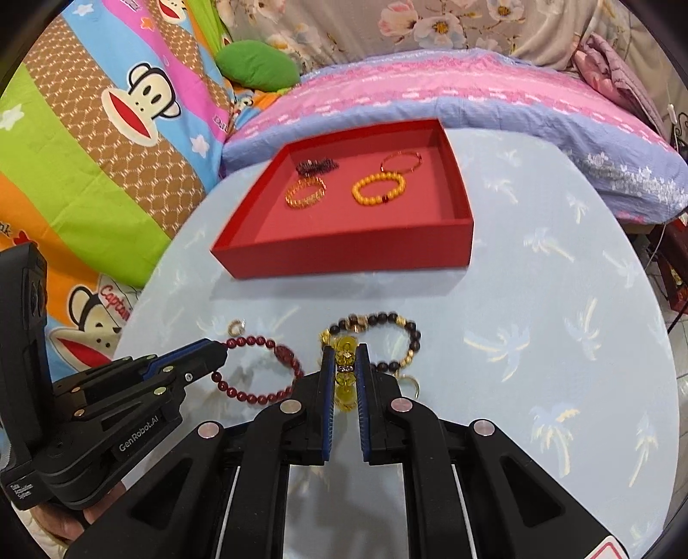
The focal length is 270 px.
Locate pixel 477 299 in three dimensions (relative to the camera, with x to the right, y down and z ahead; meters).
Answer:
(0.103, 0.008, 0.189)

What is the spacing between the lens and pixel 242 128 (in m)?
0.60

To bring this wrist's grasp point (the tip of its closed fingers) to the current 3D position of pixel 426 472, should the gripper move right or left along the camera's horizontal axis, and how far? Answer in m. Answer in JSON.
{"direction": "right", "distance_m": 0.018}

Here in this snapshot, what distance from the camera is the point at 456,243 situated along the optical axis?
185 mm

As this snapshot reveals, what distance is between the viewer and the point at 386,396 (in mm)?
86

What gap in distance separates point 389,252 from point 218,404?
19.5 centimetres

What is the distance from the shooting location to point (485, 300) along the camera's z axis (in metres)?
0.19

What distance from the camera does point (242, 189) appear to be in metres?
0.43

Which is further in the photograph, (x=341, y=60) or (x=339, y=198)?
(x=341, y=60)

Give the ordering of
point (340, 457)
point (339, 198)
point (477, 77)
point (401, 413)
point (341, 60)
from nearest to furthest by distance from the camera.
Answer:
point (401, 413), point (340, 457), point (339, 198), point (477, 77), point (341, 60)

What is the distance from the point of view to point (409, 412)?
7.4 cm

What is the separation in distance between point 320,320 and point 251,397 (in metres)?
0.09

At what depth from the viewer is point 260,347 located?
221 mm

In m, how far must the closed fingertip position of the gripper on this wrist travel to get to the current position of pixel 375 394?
0.04

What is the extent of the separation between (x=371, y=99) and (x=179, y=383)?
0.59 meters

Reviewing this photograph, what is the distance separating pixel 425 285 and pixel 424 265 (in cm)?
1.7

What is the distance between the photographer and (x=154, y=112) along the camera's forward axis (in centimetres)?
34.4

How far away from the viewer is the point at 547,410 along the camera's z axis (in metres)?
0.12

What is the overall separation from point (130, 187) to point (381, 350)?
0.49 metres

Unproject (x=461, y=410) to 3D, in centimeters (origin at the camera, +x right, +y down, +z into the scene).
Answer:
(7.6, 7.8, 14.9)

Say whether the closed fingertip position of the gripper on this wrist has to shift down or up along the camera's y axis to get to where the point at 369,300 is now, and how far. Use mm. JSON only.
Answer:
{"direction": "up", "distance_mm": 27}

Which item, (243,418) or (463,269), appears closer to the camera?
(243,418)

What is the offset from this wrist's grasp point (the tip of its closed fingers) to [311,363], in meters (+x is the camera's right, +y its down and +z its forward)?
(-0.027, 0.021, 0.071)

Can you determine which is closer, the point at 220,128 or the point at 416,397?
the point at 416,397

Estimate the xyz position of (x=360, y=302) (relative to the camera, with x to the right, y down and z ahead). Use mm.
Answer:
(12, 11, 220)

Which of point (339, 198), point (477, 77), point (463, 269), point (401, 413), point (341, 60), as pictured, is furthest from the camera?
point (341, 60)

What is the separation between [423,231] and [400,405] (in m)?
0.14
